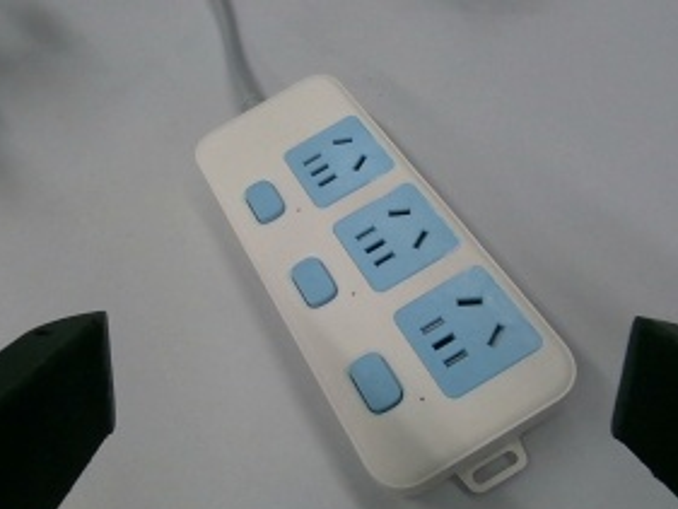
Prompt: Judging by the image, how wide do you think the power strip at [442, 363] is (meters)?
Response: 0.068 m

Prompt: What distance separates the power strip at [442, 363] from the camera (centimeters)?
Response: 16.1 cm

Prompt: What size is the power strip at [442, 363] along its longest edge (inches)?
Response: 6.9 in

